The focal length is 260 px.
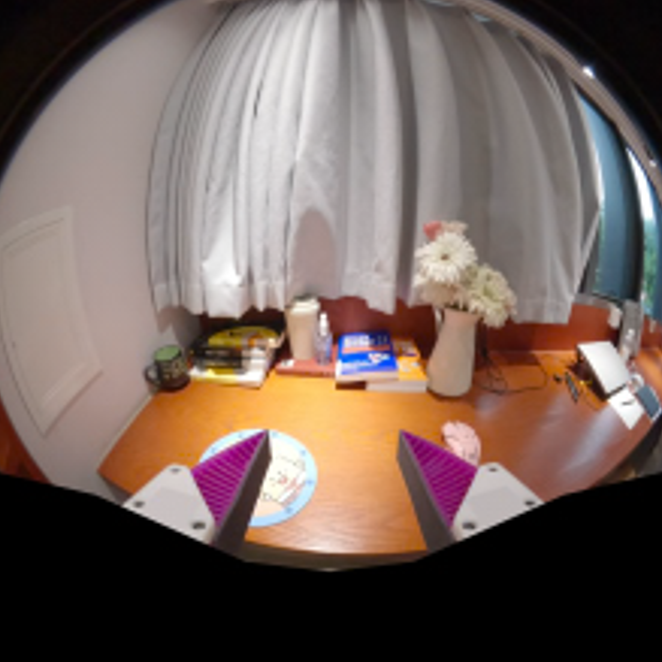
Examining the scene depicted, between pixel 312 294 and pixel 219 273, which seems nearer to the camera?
pixel 219 273

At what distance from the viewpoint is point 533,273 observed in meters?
0.51

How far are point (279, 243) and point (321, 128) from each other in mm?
283

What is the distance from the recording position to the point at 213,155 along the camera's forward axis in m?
0.45

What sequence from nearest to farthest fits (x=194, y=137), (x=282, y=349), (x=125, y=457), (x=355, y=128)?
(x=125, y=457) < (x=194, y=137) < (x=355, y=128) < (x=282, y=349)

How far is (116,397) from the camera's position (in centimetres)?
43.6

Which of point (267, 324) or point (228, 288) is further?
point (267, 324)

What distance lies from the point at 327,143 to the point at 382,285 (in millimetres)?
347

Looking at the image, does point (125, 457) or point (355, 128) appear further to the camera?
point (355, 128)

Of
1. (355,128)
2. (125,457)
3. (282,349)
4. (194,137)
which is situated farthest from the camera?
(282,349)

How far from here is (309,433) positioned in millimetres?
495

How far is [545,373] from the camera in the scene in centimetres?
62.3

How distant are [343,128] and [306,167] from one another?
181 mm

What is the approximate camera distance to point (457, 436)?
42.0 cm

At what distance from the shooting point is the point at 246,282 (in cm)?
54.8

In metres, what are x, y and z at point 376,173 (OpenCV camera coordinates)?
(0.097, -0.336, 0.488)

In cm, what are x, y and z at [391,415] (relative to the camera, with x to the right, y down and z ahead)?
(13.0, 18.1, 53.8)

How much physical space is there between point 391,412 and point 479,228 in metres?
0.55

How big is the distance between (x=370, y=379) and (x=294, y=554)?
0.42 m

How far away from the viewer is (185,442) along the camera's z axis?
44.7 centimetres

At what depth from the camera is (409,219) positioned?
0.58 meters

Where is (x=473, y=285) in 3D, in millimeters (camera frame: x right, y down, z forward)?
(270, -86, 447)

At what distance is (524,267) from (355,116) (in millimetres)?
583
